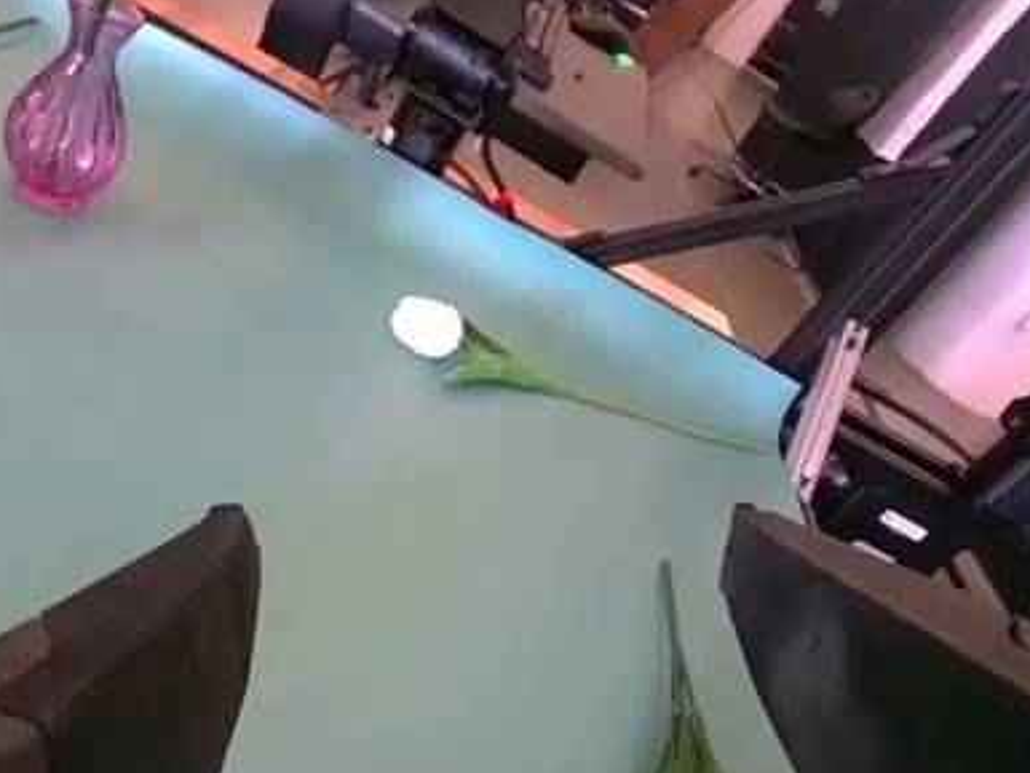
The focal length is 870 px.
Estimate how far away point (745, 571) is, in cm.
10.2
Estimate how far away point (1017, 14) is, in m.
3.597
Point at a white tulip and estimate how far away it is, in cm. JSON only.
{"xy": [424, 319], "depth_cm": 53.5}
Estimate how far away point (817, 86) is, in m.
4.566
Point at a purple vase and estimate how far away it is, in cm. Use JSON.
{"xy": [68, 140], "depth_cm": 44.1}
